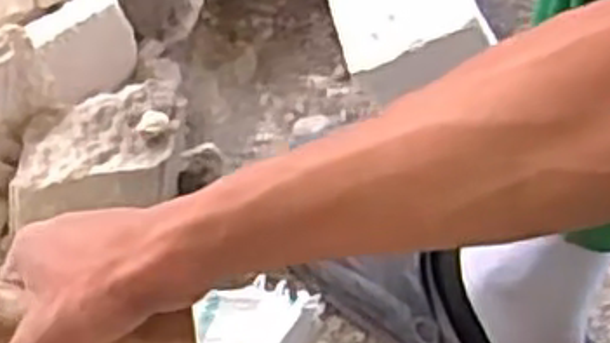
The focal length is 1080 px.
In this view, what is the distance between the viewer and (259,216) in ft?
1.513

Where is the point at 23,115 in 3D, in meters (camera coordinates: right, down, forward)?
(-0.194, -0.038, 0.733)

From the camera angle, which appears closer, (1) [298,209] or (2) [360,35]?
(1) [298,209]

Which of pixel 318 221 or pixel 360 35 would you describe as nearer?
pixel 318 221

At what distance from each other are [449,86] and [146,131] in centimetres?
30.8

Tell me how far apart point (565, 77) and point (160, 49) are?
1.592ft

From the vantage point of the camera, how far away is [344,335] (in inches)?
29.37

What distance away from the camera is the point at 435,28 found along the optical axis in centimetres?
76.6

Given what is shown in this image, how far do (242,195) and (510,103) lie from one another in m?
0.119

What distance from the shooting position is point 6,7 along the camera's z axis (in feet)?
2.539

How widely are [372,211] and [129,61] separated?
1.408 ft

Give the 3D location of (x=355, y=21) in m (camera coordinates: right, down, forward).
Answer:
(0.037, -0.110, 0.793)

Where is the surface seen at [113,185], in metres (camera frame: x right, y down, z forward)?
(-0.124, 0.009, 0.694)

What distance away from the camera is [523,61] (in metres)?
0.421

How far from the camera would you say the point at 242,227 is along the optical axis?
1.522ft

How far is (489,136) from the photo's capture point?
0.424 meters

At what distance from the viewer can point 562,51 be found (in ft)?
1.359

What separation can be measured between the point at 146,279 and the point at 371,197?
0.107 meters

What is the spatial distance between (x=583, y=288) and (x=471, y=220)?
0.233 meters

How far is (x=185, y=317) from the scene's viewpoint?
0.508m

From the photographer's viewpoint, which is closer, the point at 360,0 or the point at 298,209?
the point at 298,209
